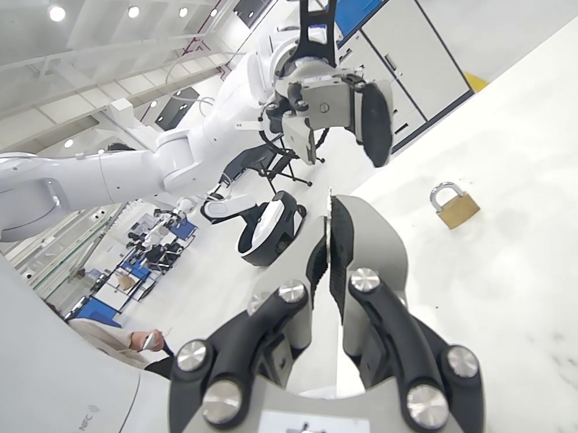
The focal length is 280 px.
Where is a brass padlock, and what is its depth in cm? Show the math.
Pixel: (461, 208)
Endpoints: (438, 214), (465, 192)
Span in the image = sqrt((465 - 438)^2 + (214 - 192)^2) = 35 px
Actual span: about 4.1 cm
Depth = focal length * actual span / span in the image = 280 * 4.1 / 35 = 32.8 cm
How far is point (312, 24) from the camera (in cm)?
25.7
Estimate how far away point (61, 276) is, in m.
4.409
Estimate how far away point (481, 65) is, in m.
2.259
